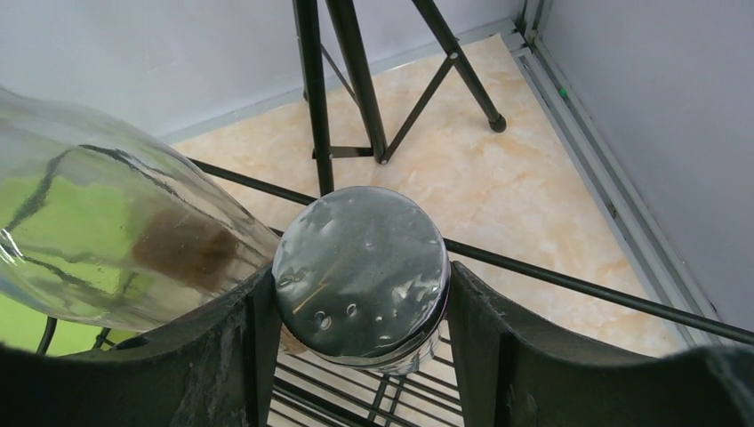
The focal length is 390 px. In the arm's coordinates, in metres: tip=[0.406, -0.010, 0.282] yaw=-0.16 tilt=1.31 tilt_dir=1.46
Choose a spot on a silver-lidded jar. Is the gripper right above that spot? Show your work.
Silver-lidded jar: pixel (360, 262)
Going straight down, the gripper lands at: (367, 269)
Error right in the picture: about 0.003 m
Error up in the picture: about -0.007 m
Picture right, in the arm's axes = (cos(yaw), sin(yaw)) = (cos(-0.16), sin(-0.16)) = (0.987, -0.159)
Picture up, in the arm's axes = (-sin(yaw), cos(yaw)) = (0.159, 0.987)
Move = error right * picture right + error up * picture up = 0.003 * (0.987, -0.159) + (-0.007) * (0.159, 0.987) = (0.002, -0.007) m
Goal = tip + move = (0.406, -0.010) + (0.002, -0.007) = (0.408, -0.017) m
Length of the move = sqrt(0.002^2 + (-0.007)^2) = 0.007 m
Lined up (within 0.02 m)? 0.007 < 0.02, so yes
